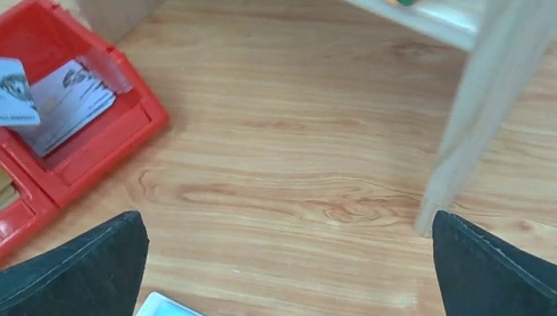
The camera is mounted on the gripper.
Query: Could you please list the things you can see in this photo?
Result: Red divided tray, cards, wooden surface, pale shelf or stand, light blue and white object, dark gripper fingers
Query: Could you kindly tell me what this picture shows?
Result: It shows a gripper's view of a wood-grain surface with a red tray of cards on one side and a pale stand or shelf on the other.
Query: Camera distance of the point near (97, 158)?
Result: about 42 cm
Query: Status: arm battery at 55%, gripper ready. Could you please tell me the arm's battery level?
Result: 55%
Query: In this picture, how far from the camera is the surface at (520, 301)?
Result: about 9 cm
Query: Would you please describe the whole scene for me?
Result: A wood-grain surface fills most of the view, with a red divided tray holding cards at the left and a pale structure with an upright leg at the right. Two dark gripper fingers reach in from the lower left and lower right. Part of a light blue and white object shows at the bottom edge.
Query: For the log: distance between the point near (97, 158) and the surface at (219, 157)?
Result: about 11 cm
